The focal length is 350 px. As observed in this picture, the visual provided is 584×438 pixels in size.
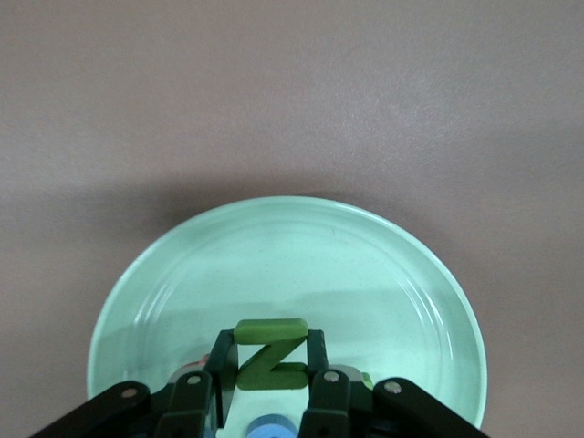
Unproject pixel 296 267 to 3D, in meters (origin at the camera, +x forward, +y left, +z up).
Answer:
(0.186, -0.001, -0.025)

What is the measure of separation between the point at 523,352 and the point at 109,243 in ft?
0.779

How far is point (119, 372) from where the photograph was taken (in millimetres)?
182

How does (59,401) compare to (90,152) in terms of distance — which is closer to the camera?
(90,152)

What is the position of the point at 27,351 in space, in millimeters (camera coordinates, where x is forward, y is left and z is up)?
(199, 152, -75)

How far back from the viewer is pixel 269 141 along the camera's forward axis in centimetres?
18.1

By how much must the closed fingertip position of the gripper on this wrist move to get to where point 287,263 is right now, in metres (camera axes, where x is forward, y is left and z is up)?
(0.022, -0.008, 0.037)

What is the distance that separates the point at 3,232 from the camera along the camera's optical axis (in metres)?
0.189

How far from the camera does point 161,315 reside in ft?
0.612

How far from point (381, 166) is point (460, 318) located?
0.084m

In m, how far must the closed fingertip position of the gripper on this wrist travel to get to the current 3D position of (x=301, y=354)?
0.015

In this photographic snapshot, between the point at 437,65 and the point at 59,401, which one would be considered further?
the point at 59,401

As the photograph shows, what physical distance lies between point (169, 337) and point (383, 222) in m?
0.129

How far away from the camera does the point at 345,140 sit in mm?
180

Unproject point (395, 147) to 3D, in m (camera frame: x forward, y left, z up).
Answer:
(0.181, -0.052, 0.037)

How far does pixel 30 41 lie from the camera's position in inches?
6.87

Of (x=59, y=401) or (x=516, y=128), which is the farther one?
(x=59, y=401)

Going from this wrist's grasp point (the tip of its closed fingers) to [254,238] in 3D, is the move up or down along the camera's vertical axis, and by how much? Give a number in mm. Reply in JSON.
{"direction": "up", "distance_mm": 50}

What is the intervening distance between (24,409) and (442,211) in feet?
0.861

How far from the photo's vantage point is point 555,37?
0.172m

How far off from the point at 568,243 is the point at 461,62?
0.367 ft

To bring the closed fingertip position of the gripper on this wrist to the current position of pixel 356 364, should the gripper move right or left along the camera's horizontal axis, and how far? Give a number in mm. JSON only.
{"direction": "right", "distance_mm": 45}

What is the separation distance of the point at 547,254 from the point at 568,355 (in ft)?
0.201

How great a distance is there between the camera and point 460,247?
188 mm

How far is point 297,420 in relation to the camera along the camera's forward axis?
0.200 meters
